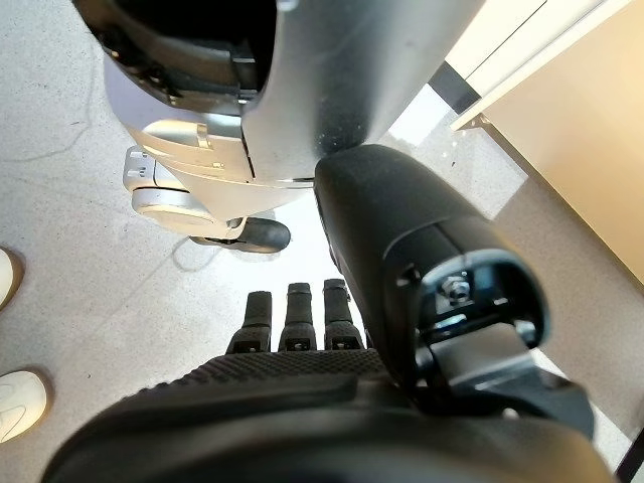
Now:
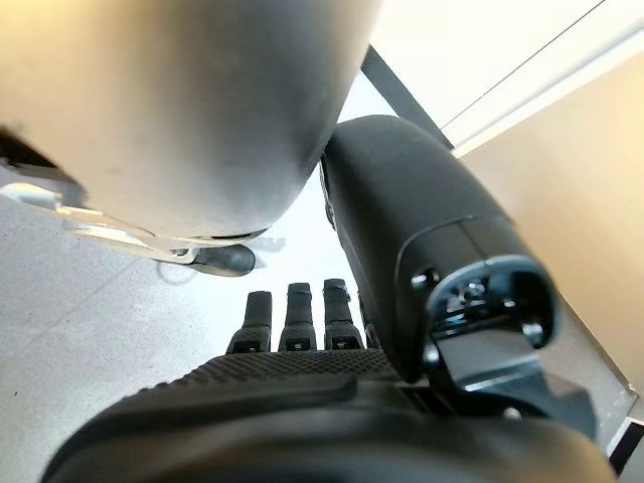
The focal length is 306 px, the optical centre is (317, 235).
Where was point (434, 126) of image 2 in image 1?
[459, 77]
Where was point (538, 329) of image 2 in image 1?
on the gripper
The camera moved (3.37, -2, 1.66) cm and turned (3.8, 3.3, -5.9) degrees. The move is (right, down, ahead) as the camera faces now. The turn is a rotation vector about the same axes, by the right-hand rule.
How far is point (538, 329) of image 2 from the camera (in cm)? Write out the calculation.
Same point in image 1: it moves with the camera, so can't triangulate
Depth ~ 5.1 cm
